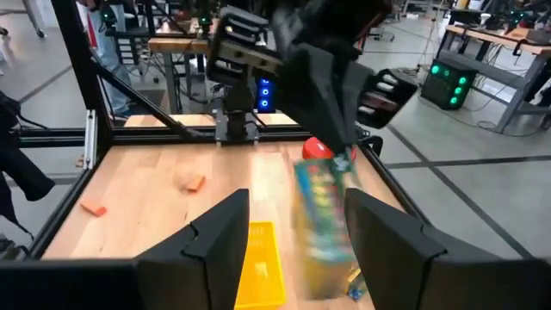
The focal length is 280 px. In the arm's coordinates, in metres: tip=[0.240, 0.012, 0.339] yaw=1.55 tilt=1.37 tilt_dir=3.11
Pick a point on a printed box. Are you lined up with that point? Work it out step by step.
Printed box: pixel (323, 214)
Going straight down, the gripper lands: below the image
Offset right in the image ≈ 0.022 m
Offset up in the image ≈ 0.044 m
Image right, in the arm's axes = (cos(yaw), sin(yaw)) = (cos(1.55), sin(1.55)) = (0.021, 1.000)
Image up, in the arm's axes = (-sin(yaw), cos(yaw)) = (-1.000, 0.021)
Move = offset right · image right + offset up · image up = 0.022 · (0.021, 1.000) + 0.044 · (-1.000, 0.021) = (-0.044, 0.023) m
Goal = tip + move = (0.240, 0.012) + (-0.044, 0.023) = (0.196, 0.035) m
Distance to move = √((-0.044)² + 0.023²) = 0.050 m
Lined up (within 0.02 m)? 0.050 ≥ 0.02, so no
